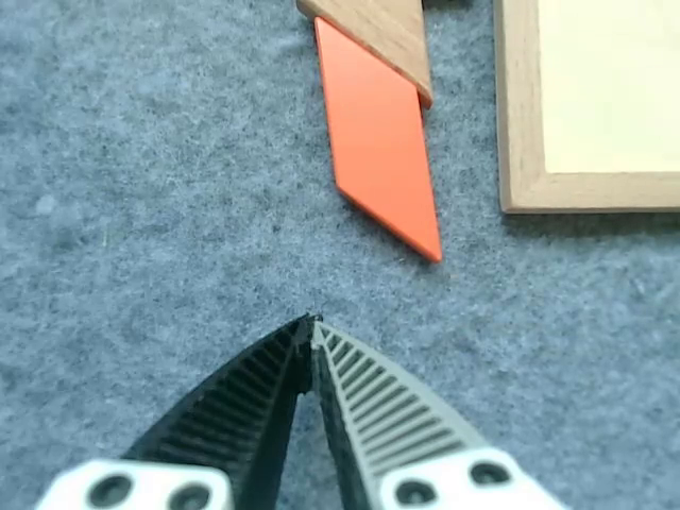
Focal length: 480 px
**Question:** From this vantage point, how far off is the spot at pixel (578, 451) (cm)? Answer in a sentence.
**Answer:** In this image, the depth of the spot at pixel (578, 451) is roughly 13.1 cm.

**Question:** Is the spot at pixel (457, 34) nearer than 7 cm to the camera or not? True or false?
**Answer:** False.

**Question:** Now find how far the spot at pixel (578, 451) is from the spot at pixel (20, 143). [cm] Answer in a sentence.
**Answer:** As the crow flies, the spot at pixel (20, 143) to the spot at pixel (578, 451) is 17.8 cm.

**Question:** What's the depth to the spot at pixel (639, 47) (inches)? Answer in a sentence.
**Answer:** In this image, the depth of the spot at pixel (639, 47) is roughly 5.3 in.

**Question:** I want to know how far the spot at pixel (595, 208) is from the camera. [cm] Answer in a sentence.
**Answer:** The distance from the camera to the spot at pixel (595, 208) is 12.8 cm.

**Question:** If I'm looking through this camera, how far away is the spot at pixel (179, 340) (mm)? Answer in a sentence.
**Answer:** The camera sees the spot at pixel (179, 340) at a depth of 134 mm.

